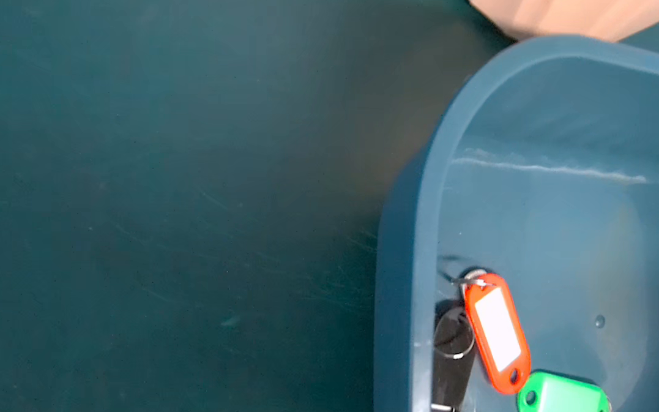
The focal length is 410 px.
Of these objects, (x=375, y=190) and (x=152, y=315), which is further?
(x=375, y=190)

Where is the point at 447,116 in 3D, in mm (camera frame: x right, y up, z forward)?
(28, 19, 94)

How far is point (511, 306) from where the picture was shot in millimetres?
161

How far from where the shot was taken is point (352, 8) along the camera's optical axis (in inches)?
7.24

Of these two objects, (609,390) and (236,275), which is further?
(609,390)

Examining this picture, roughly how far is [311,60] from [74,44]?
0.077 meters

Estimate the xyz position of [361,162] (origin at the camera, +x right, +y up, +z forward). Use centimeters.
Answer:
(1.5, 1.6, 17.0)

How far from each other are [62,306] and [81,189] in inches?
1.34

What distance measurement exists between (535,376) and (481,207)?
0.240 feet

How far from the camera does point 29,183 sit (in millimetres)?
148

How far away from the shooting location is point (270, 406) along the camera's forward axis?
0.474 feet

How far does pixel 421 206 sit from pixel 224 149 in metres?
0.094

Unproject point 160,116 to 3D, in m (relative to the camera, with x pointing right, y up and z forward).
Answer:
(-0.055, 0.029, 0.160)

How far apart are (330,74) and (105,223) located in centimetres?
9.4

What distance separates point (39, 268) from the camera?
0.144m

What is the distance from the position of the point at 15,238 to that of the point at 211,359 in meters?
0.065

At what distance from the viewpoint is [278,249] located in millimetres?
157

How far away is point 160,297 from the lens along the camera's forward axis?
0.483 feet

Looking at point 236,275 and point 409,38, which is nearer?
point 236,275

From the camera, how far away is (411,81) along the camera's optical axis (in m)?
0.183

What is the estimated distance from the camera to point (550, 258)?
0.176 m
